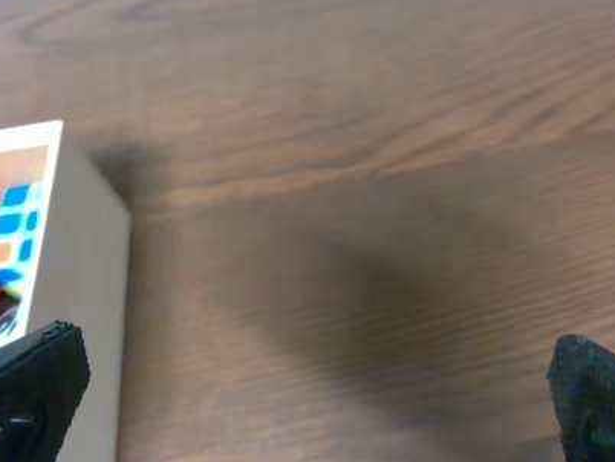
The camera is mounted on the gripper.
Prompt: How deep is the colourful puzzle cube relative to the fingertips, in the gripper's pointing direction in inches?
Response: 6.5 inches

Prompt: need to line the fingers up with the colourful puzzle cube, which way, left or right?
Response: left

